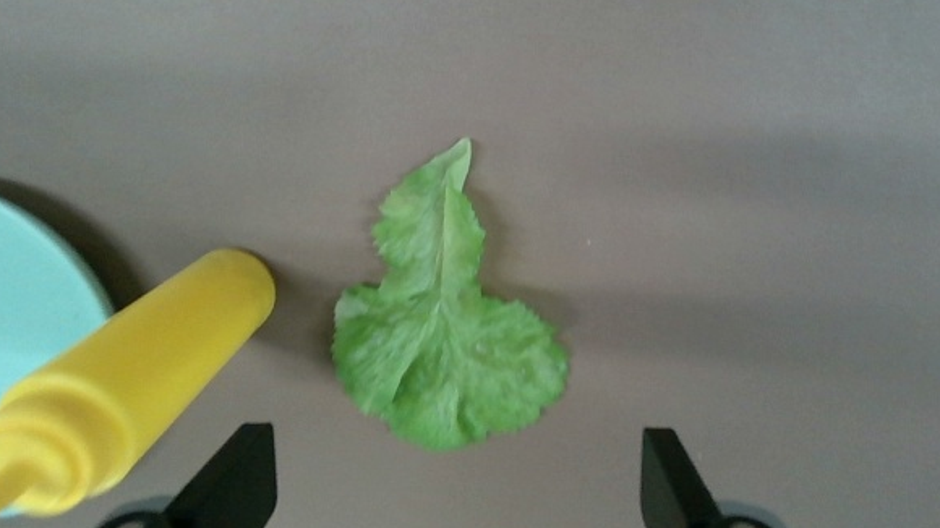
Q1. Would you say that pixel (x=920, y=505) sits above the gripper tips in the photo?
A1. no

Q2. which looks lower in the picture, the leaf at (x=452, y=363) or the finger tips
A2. the finger tips

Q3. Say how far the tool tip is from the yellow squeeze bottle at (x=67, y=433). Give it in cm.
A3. 13.1

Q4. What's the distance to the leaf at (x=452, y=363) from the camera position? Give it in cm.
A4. 33.3

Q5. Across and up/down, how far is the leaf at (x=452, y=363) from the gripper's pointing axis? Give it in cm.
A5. 1.5 to the left and 3.9 down

